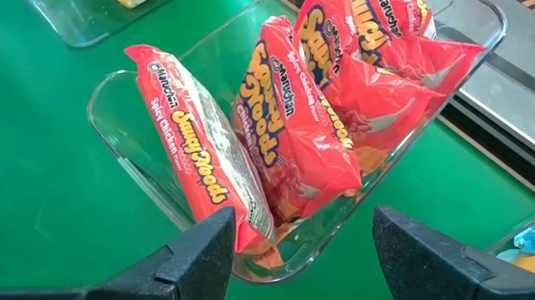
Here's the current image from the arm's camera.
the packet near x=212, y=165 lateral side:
left
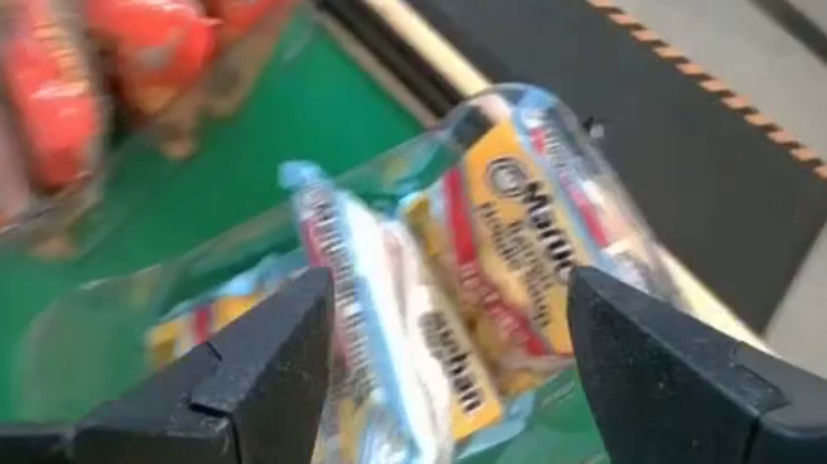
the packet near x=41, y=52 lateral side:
left
